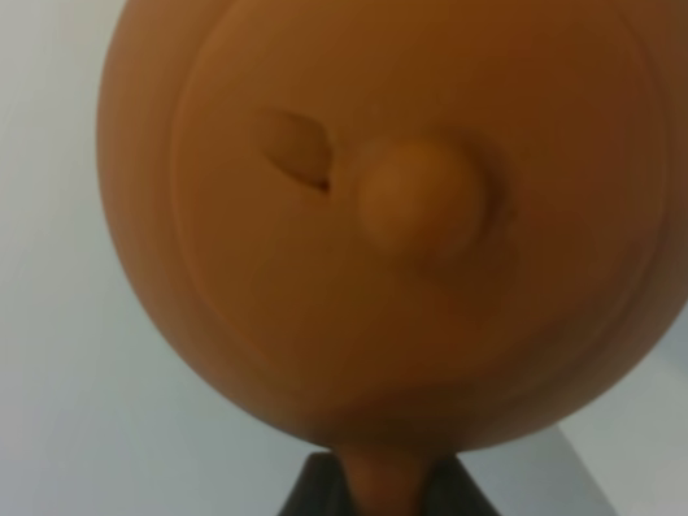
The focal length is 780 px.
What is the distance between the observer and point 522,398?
11.4 cm

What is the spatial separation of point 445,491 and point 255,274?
0.038 meters

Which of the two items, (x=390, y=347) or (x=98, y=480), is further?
(x=98, y=480)

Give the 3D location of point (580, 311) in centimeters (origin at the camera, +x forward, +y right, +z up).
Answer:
(10.9, 3.3, -0.7)

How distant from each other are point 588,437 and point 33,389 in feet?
0.596

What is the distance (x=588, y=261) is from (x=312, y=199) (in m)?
0.038

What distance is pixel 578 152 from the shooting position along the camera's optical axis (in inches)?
3.98

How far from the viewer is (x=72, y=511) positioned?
0.262 metres

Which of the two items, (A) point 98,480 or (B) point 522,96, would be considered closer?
(B) point 522,96

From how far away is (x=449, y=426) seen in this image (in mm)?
113

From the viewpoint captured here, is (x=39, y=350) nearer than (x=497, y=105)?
No

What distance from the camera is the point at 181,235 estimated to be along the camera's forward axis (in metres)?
0.107

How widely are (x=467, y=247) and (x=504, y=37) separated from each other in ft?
0.088

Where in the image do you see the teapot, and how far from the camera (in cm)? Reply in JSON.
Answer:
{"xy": [404, 195], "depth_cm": 9.9}

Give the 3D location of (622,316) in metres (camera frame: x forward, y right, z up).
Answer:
(0.111, 0.040, -0.008)

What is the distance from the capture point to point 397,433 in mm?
114

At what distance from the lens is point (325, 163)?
0.101 metres

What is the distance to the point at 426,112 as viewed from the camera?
0.320 feet
